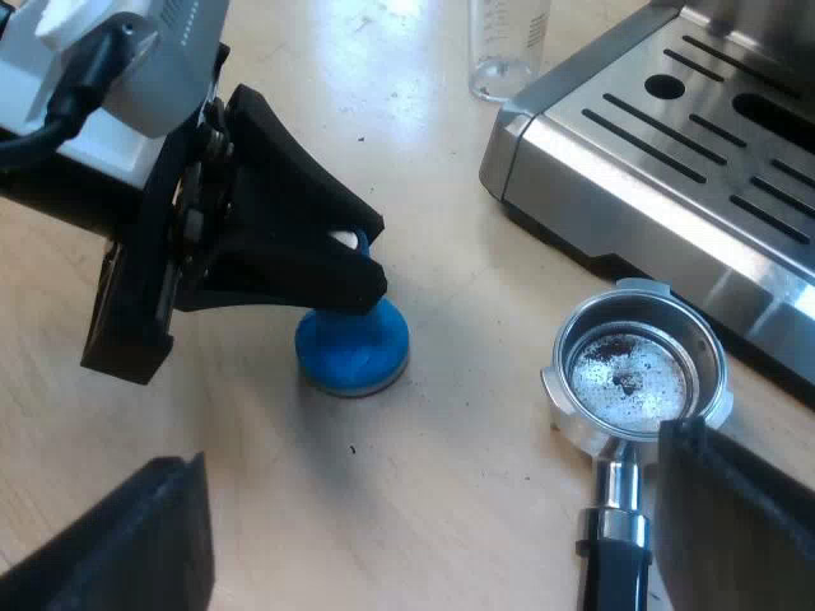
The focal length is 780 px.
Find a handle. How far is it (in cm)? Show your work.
Pixel: (615, 572)
Edge pixels: (583, 575), (647, 575)
Apparent size = 647 - 583 = 64 px
Real size ~ 2.1 cm
Depth = focal length * real size / apparent size = 780 * 2.1 / 64 = 25.6 cm
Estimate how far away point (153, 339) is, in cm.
22.4
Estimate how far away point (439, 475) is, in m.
0.32
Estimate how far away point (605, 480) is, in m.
0.28
